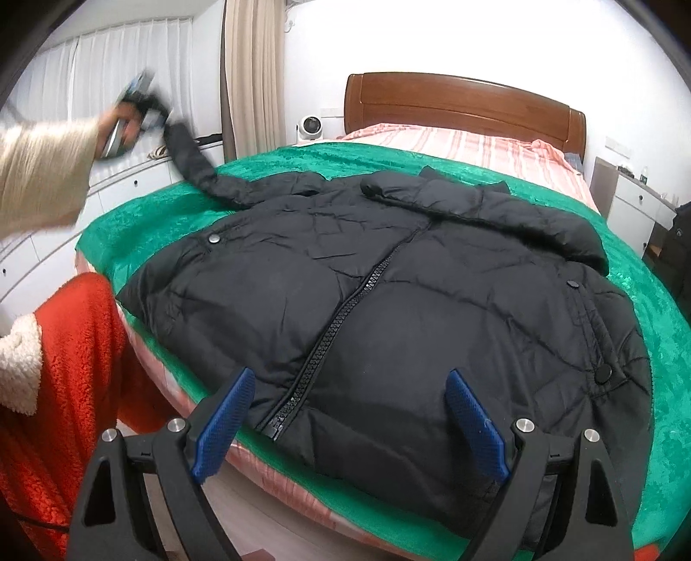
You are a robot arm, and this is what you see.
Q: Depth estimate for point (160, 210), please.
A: 46.5 centimeters
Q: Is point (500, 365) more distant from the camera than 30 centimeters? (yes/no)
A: no
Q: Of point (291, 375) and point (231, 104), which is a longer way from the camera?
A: point (231, 104)
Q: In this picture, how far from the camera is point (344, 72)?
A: 170.4 centimeters
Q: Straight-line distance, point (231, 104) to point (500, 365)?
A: 257.3 centimeters
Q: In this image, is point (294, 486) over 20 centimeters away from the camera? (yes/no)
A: no
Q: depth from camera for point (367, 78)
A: 160.8 centimeters
